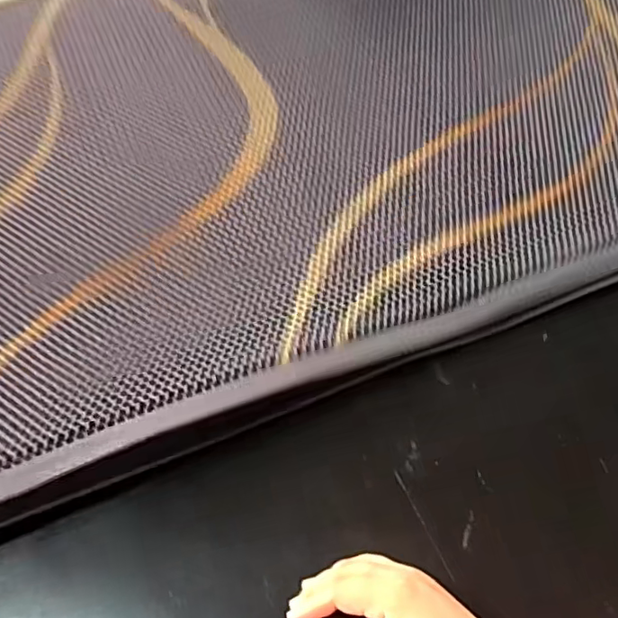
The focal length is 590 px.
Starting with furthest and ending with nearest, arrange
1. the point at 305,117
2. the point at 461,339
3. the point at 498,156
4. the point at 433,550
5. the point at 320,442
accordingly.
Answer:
the point at 305,117 > the point at 498,156 > the point at 461,339 > the point at 320,442 > the point at 433,550

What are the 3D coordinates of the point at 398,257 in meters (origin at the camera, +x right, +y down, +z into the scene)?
(0.090, -0.043, 0.579)

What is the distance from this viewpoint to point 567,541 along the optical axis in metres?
0.42

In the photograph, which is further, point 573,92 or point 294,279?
point 573,92

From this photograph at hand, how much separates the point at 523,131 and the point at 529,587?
50.1 cm

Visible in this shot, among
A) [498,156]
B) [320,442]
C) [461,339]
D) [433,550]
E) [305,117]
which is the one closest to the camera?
[433,550]

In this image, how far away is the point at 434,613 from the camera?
1.092 feet

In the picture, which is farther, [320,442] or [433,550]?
[320,442]

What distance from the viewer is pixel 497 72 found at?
748 mm

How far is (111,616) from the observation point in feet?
1.38

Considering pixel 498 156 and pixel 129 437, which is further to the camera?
pixel 498 156

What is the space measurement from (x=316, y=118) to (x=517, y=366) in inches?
15.12

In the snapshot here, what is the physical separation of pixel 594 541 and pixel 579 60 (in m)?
0.59

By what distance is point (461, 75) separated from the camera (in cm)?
75.7

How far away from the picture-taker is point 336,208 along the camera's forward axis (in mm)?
624

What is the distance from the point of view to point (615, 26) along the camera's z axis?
78.6cm

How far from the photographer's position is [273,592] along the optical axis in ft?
1.36

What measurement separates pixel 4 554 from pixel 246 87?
55.9 cm

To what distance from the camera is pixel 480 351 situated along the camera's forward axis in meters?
0.52

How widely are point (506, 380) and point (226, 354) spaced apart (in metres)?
0.25

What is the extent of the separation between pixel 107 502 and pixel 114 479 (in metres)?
0.02

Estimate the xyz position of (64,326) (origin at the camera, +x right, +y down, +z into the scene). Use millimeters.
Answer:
(-221, 24, 563)

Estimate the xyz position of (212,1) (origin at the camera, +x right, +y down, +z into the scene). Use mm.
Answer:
(-117, -381, 847)
